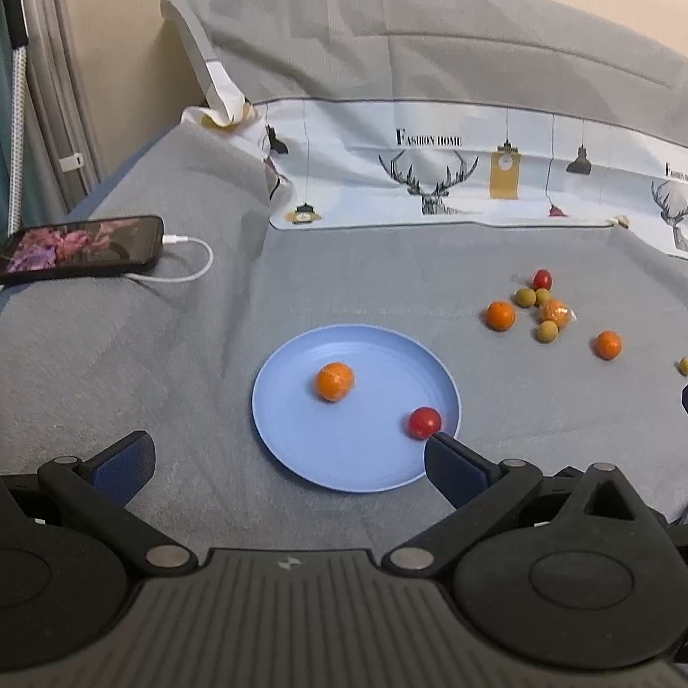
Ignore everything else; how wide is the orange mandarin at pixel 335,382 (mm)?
42 mm

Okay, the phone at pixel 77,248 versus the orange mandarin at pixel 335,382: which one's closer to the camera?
the phone

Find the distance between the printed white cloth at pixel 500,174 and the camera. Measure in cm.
67.6 cm

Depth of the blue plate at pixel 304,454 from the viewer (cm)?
35.9 cm

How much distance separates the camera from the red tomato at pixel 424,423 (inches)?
14.2 in

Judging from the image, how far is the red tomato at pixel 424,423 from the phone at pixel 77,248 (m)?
0.346 m

